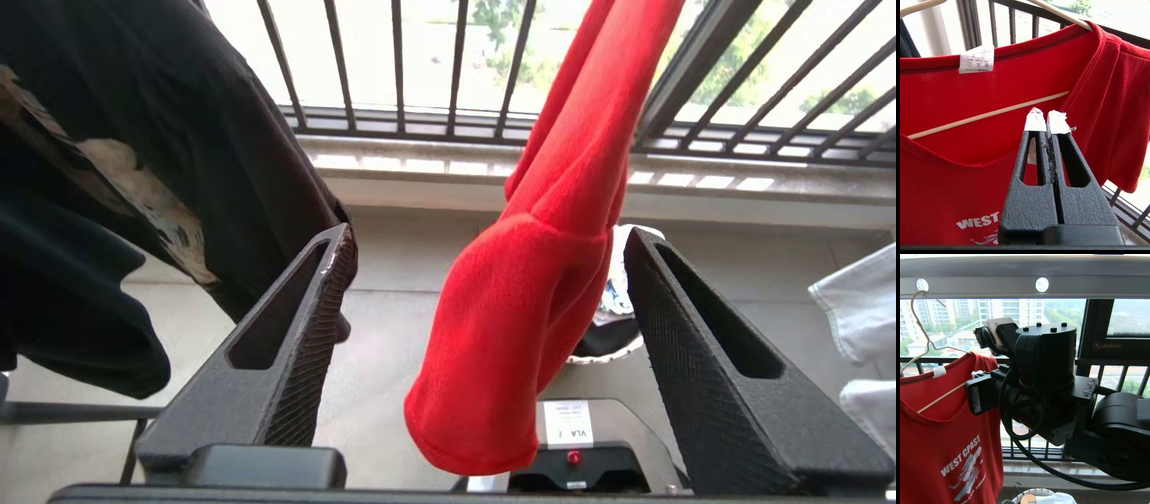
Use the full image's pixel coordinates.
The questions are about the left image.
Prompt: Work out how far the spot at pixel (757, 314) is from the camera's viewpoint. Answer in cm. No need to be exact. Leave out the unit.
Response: 137

